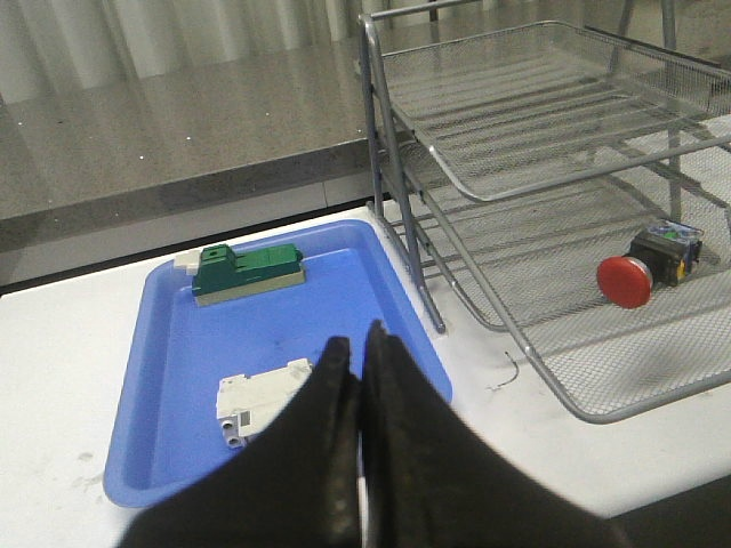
| the spot at pixel (363,451)-the spot at pixel (692,418) closer to camera | the spot at pixel (363,451) |
| the spot at pixel (555,128) depth | 507 mm |
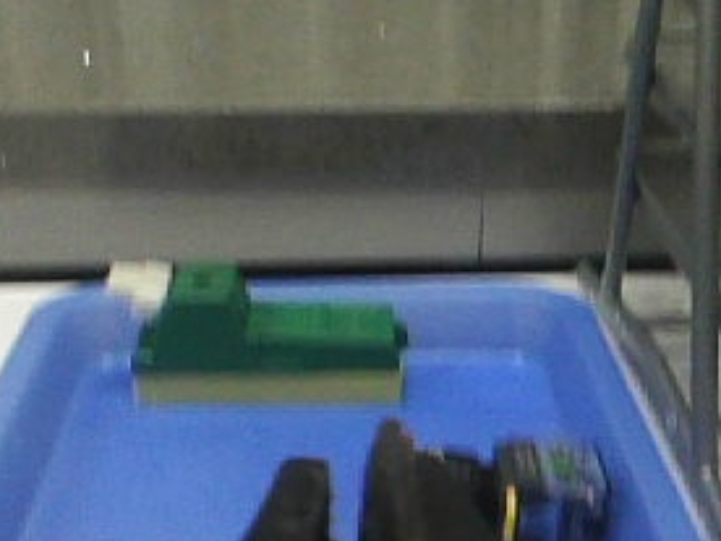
| the spot at pixel (118,354)-the spot at pixel (11,231) closer to camera | the spot at pixel (118,354) |
| the spot at pixel (1,278) depth | 690 mm |
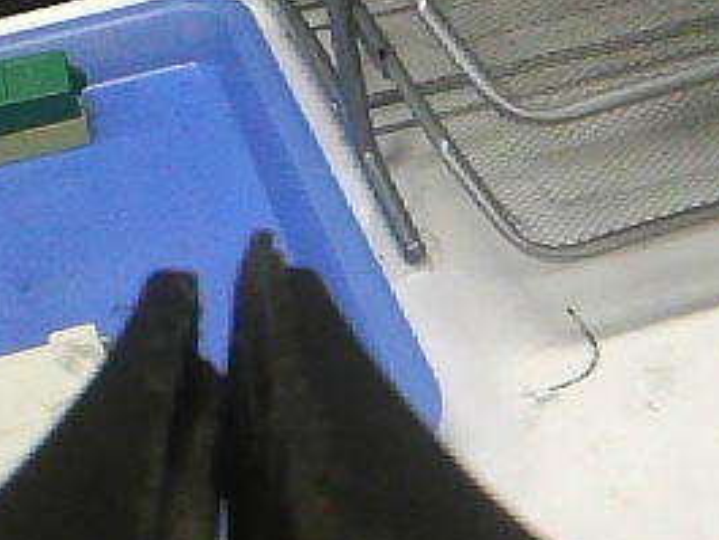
| the spot at pixel (229,402)-the spot at pixel (571,511) closer to camera | the spot at pixel (229,402) |
| the spot at pixel (565,348) depth | 490 mm |
